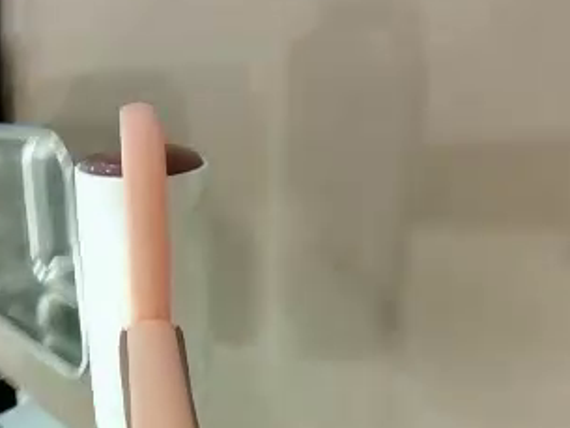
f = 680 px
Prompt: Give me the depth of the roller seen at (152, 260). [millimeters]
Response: 177mm.

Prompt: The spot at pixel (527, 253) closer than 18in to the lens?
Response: Yep.

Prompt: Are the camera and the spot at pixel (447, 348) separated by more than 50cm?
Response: Nope.

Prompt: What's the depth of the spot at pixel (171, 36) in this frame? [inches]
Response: 12.9in.

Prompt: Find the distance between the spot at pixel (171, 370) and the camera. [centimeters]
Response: 15.5cm.

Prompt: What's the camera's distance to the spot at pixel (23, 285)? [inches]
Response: 18.0in.

